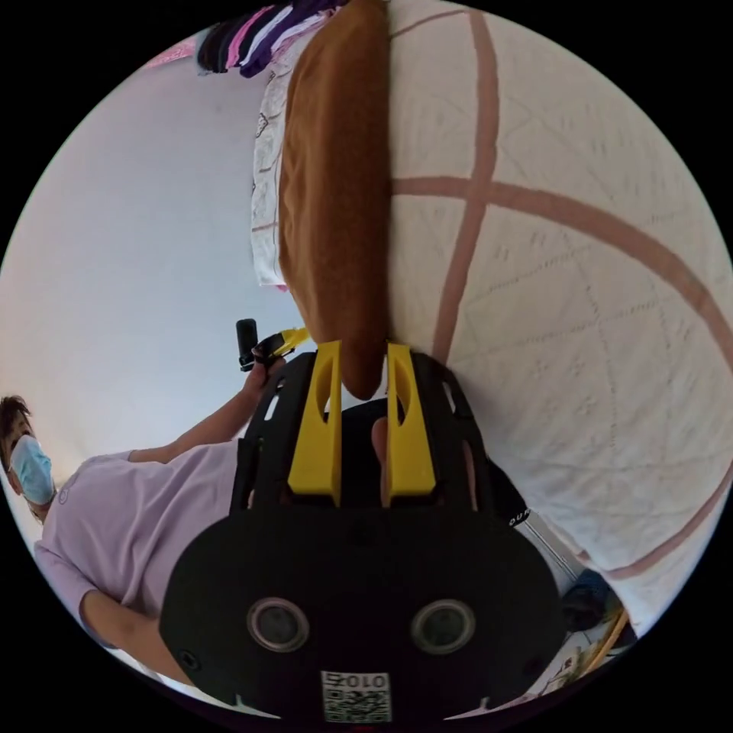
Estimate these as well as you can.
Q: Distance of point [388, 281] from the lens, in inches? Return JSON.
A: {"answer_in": 7.1}
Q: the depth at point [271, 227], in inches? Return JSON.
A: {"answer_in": 23.0}
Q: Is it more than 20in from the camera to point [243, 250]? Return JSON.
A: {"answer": true}
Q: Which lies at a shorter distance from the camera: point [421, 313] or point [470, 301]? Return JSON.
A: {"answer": "point [470, 301]"}
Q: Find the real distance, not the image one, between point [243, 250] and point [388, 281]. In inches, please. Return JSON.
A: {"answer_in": 34.3}
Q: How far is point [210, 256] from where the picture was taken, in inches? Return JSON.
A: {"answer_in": 26.1}
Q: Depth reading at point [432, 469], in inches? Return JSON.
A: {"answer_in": 2.5}
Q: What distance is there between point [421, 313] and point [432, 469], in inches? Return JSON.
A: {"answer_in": 4.8}
